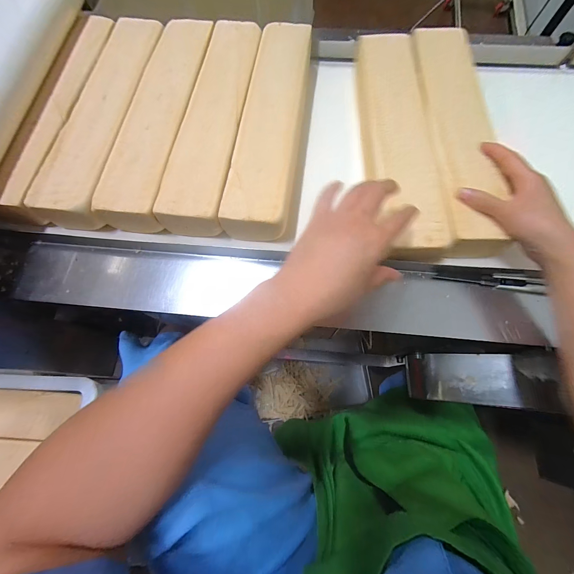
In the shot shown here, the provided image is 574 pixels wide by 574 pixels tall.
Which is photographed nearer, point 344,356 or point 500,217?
point 500,217

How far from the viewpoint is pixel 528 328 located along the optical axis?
346 millimetres

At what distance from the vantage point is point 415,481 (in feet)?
1.373

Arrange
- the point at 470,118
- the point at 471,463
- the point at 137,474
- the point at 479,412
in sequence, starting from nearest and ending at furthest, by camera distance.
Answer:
the point at 137,474
the point at 470,118
the point at 471,463
the point at 479,412

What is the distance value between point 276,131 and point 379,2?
2.529m

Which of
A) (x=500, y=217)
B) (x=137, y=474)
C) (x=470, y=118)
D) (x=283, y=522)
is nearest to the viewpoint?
(x=137, y=474)

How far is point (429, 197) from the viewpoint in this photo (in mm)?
327

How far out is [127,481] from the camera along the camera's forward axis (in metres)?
0.157

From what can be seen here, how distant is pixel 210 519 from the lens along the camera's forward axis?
0.703ft

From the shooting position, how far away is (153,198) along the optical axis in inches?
12.91

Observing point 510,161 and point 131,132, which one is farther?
point 131,132

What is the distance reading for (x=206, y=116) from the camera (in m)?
0.374

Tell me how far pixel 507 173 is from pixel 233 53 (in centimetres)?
41.1

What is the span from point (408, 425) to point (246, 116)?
22.97 inches

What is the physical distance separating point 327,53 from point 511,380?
2.025 ft

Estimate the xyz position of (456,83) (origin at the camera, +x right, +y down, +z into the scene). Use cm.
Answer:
(23.7, -28.5, 38.5)

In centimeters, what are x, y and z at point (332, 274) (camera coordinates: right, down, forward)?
(3.3, -0.9, 20.4)

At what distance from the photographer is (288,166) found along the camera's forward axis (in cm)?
34.7

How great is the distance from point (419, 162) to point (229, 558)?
447mm

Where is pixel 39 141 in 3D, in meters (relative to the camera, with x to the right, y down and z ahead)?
(-0.329, -0.193, 0.366)

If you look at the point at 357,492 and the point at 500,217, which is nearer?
the point at 500,217

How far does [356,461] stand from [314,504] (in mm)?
142

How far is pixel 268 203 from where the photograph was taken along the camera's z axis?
1.060ft
